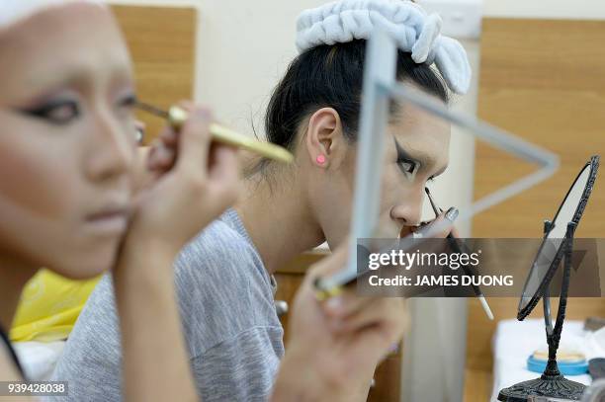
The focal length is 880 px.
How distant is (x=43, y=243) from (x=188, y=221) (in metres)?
0.09

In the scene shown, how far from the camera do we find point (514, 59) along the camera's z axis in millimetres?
2572

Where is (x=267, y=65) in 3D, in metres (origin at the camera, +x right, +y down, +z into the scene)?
(-0.11, -0.42, 2.74)

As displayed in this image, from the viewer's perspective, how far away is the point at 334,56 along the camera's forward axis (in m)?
1.17

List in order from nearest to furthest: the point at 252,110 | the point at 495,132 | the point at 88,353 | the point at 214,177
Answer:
the point at 495,132 → the point at 214,177 → the point at 88,353 → the point at 252,110

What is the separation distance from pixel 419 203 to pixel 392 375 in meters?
1.38

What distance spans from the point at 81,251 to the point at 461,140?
2.21m

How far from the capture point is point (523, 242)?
2381mm

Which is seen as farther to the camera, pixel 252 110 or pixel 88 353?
pixel 252 110

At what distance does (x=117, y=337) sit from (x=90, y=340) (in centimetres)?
3

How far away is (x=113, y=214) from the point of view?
527 millimetres

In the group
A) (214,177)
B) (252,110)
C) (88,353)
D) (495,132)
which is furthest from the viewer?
(252,110)

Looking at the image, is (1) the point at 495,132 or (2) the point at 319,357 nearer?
(1) the point at 495,132

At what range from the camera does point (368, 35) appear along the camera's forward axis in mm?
1143

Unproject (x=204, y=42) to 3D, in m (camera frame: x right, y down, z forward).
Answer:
(-0.31, -0.50, 2.79)

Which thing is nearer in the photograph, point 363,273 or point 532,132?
point 363,273

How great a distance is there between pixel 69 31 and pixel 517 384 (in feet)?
2.52

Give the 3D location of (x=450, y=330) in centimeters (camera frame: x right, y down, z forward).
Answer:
(44, 39, 265)

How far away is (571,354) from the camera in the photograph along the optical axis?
1.45 metres

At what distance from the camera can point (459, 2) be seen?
2621mm

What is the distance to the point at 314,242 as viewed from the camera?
3.92ft

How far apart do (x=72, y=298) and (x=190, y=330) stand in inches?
40.3

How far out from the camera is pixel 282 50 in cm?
274
